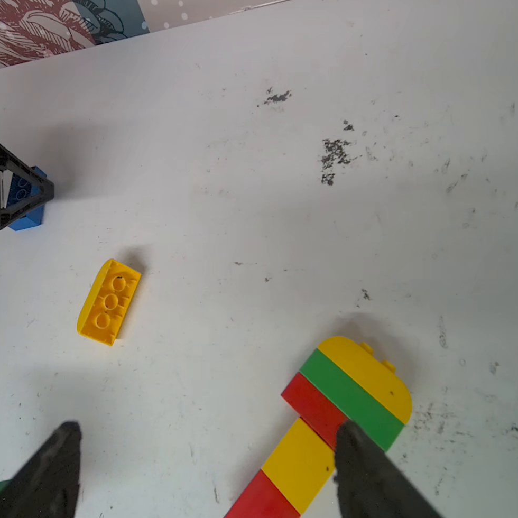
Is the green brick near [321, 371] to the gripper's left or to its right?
Right.
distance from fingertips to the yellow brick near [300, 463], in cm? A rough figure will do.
16 cm.
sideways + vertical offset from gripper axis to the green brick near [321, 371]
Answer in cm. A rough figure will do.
Right: 7 cm / down: 9 cm.
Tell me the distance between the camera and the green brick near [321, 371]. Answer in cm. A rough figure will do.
23 cm.
